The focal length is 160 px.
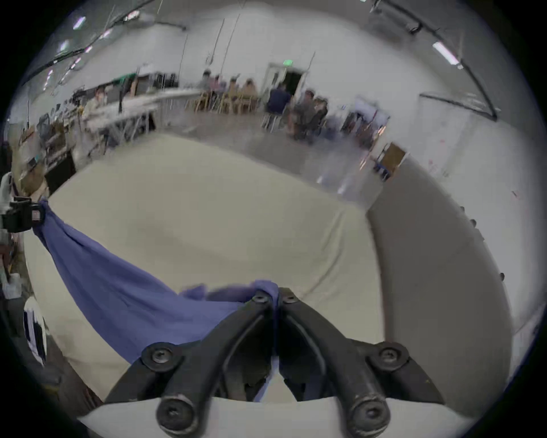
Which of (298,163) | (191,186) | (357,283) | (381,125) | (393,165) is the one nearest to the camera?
(357,283)

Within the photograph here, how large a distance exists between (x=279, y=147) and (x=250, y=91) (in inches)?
117.40

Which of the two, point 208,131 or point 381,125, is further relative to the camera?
point 381,125

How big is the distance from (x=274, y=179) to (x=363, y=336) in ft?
3.170

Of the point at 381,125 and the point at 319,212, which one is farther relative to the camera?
the point at 381,125

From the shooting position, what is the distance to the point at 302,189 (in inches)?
40.81

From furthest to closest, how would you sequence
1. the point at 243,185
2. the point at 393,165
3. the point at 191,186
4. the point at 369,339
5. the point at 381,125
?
the point at 381,125 > the point at 393,165 > the point at 243,185 > the point at 191,186 > the point at 369,339

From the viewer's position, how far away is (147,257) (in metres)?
0.442

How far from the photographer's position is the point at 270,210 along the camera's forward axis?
0.801 meters

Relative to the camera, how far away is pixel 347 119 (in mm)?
5287

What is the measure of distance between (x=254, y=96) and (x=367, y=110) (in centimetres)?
435.9

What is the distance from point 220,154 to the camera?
42.24 inches

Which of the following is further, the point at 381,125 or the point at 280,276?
the point at 381,125

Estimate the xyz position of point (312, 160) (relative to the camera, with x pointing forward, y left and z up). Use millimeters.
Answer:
(3043, -780, 1172)

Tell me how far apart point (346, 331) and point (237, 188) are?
0.826 m

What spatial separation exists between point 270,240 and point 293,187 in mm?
480

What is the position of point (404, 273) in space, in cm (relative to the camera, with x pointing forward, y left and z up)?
(53.0, -57.5, -23.7)

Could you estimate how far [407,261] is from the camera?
1.784 feet

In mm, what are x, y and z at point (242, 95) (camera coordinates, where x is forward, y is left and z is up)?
(3814, 924, 3642)

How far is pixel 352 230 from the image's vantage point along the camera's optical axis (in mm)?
888

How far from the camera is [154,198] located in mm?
626

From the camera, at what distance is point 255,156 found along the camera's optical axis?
2339 millimetres

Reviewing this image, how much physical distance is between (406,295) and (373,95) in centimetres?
710.6
